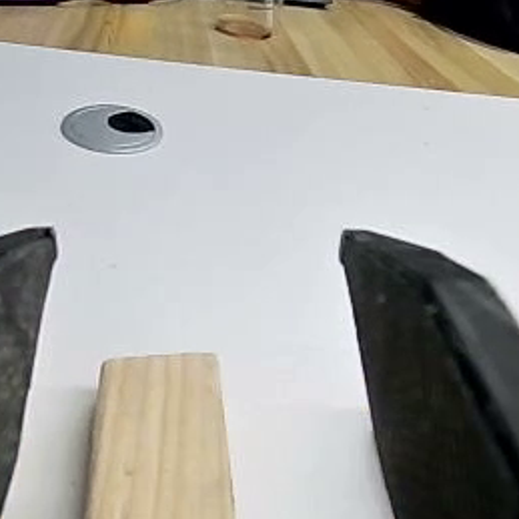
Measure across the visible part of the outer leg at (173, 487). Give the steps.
Real size ≈ 3.5 cm
Opposite edges: (87, 487), (233, 487)
Size in the image = 233 − 87 = 146 px
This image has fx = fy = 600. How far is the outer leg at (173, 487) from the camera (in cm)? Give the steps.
Depth = focal length × real size / size in the image = 600 × 3.5 / 146 = 14.4 cm
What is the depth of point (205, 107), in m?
0.40
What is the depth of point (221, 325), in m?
0.23
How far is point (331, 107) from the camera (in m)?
0.42
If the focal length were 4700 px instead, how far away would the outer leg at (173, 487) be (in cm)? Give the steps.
Depth = focal length × real size / size in the image = 4700 × 3.5 / 146 = 112.7 cm
